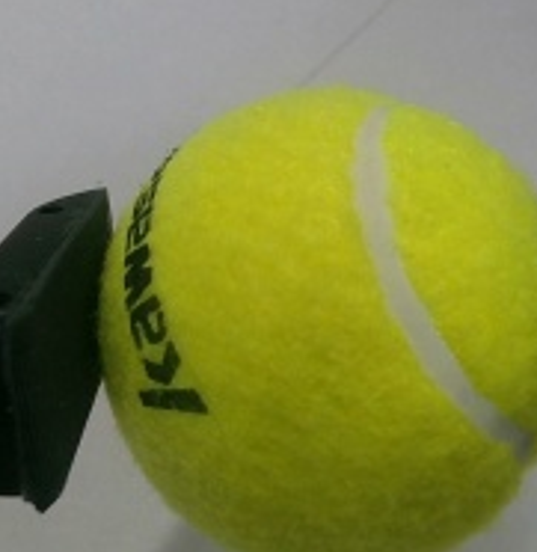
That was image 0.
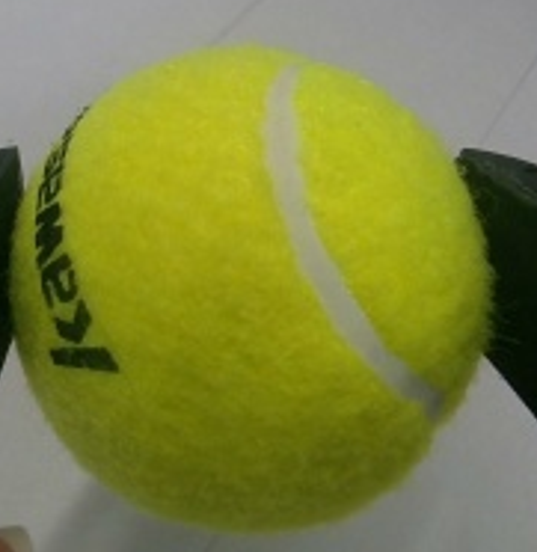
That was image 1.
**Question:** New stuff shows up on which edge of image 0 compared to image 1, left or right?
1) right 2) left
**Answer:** 2

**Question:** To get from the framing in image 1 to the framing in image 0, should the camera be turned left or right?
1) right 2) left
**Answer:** 2

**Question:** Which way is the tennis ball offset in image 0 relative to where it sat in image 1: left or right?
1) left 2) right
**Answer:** 2

